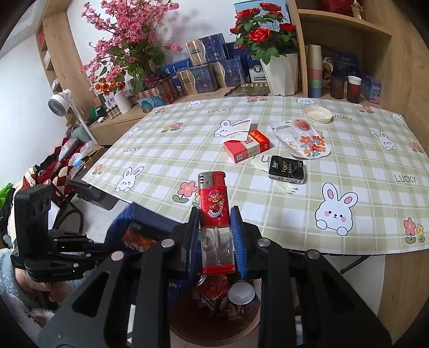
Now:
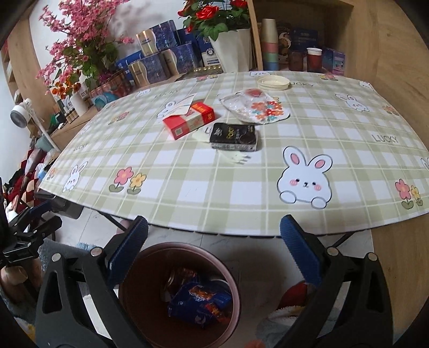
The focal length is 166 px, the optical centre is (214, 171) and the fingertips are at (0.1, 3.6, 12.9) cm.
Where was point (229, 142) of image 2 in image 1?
[284, 175]
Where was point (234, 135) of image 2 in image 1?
[287, 169]
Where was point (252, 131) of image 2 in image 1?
[301, 167]
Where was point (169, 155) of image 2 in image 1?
[231, 177]
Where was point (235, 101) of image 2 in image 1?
[286, 133]
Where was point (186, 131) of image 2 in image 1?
[245, 156]
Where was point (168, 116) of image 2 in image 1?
[229, 140]
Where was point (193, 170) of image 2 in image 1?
[253, 194]
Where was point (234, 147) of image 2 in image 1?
[286, 179]
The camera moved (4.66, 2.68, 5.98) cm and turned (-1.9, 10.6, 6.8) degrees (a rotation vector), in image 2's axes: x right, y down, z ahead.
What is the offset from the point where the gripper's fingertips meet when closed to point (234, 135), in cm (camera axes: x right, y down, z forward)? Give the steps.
Match in image 1: (287, 169)
Lens distortion: small
Corrected for the turn = (287, 169) rotated by (1.9, -10.6, -6.8) degrees = (252, 157)
Parallax in y = 157 − 135 = 22 px
Pixels from centre = 157 − 171 = -14 px
Depth = (focal length × move down − pixels from centre × move ahead) / parallax = (166 × 2.68 − (-14) × 5.98) / 22 = (444.88 − (-83.72)) / 22 = 528.6 / 22 = 24.0 cm
Right of the camera ≈ 2.9 cm
Down from the camera ≈ -5.4 cm
From the fingertips = (right, down, depth) − fingertips = (2.9, -5.4, 24.0) − (0.1, 3.6, 12.9) = (2.8, -9.0, 11.1) cm
Between the fingers? no
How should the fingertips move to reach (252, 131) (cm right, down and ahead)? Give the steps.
Match in image 1: (301, 167)
Lens distortion: large, but it has little effect on this depth
Corrected for the turn = (301, 167) rotated by (1.9, -10.6, -6.8) degrees = (264, 154)
Parallax in y = 154 − 131 = 23 px
Pixels from centre = 154 − 171 = -17 px
Depth = (focal length × move down − pixels from centre × move ahead) / parallax = (166 × 2.68 − (-17) × 5.98) / 23 = (444.88 − (-101.66)) / 23 = 546.54 / 23 = 23.8 cm
Right of the camera ≈ 5.7 cm
Down from the camera ≈ -5.9 cm
From the fingertips = (right, down, depth) − fingertips = (5.7, -5.9, 23.8) − (0.1, 3.6, 12.9) = (5.6, -9.5, 10.9) cm
Between the fingers? no
